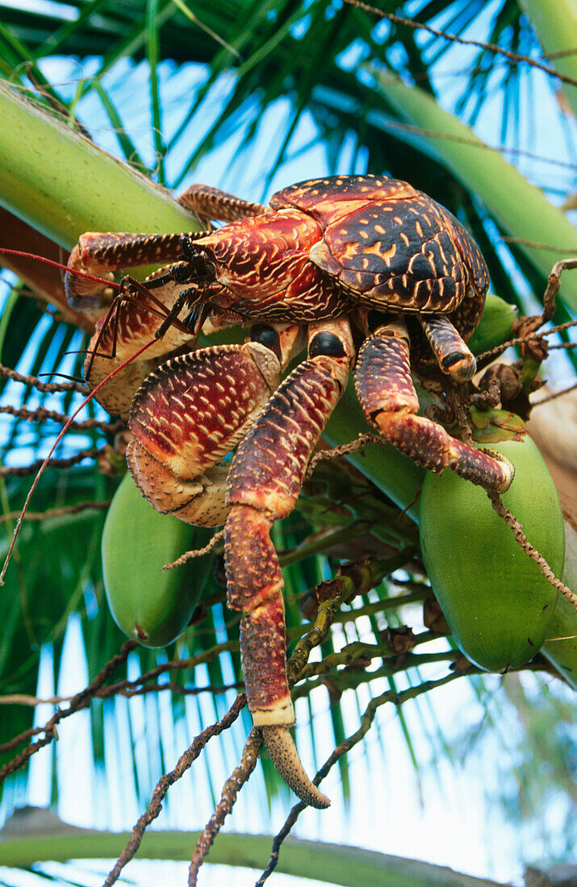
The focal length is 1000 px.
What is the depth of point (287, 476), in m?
0.660
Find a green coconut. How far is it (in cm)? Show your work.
Location: (491, 550)
Opposite edges: (493, 410), (495, 671)
Size in the image = √((495 - 493)² + (671 - 410)²) = 261 px
Actual size ≈ 19.7 cm
Distance = focal length · actual size / size in the image = 1000 · 19.7 / 261 = 75.5 cm
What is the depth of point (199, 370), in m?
0.720
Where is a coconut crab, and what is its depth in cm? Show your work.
Location: (243, 393)
Opposite edges: (278, 770), (332, 180)
Size in the image = √((332 - 278)² + (770 - 180)²) = 592 px
Actual size ≈ 42.6 cm
Distance = focal length · actual size / size in the image = 1000 · 42.6 / 592 = 72.0 cm
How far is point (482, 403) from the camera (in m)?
0.826
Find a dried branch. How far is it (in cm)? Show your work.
Location: (344, 751)
Opposite edges: (255, 886), (453, 672)
Size in the image = √((453 - 255)² + (886 - 672)²) = 292 px
Actual size ≈ 23.0 cm
Distance = focal length · actual size / size in the image = 1000 · 23.0 / 292 = 78.8 cm
